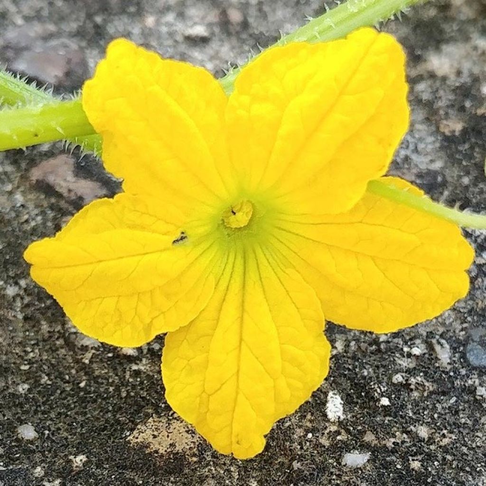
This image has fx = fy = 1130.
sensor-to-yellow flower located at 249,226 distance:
9.9 centimeters.
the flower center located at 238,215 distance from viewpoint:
9.6 centimeters.
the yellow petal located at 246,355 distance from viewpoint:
9.6 centimeters.
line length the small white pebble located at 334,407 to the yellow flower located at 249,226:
2.3 centimeters.
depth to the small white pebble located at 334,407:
11.2 centimeters.
